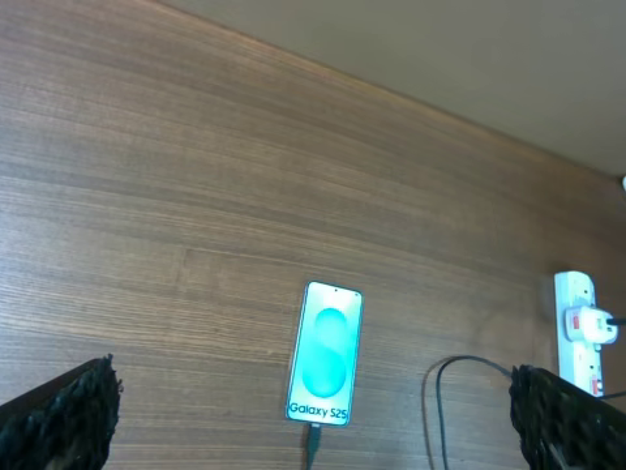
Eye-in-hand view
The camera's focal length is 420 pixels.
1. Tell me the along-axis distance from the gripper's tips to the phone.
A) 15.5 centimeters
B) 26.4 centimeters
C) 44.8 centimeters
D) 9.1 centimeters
B
